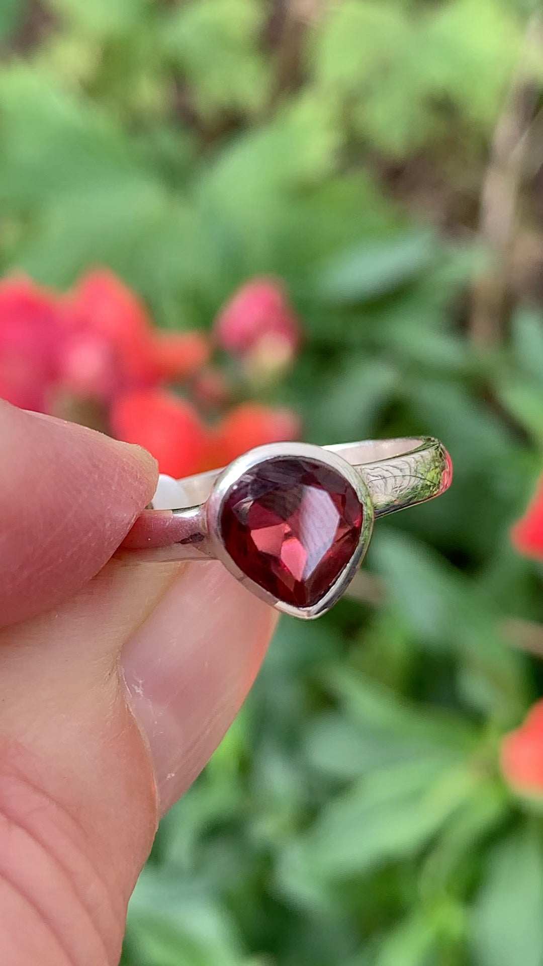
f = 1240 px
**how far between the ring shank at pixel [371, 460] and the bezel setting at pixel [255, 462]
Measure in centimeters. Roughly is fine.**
Approx. 1 cm

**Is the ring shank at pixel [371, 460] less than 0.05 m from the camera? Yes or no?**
No

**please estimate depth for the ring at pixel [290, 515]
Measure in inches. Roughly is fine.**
Approx. 3 in

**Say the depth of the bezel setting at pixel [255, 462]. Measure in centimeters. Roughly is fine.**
Approx. 7 cm

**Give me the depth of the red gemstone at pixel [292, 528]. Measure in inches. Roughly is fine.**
Approx. 3 in

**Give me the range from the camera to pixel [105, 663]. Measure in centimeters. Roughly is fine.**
Approx. 8 cm

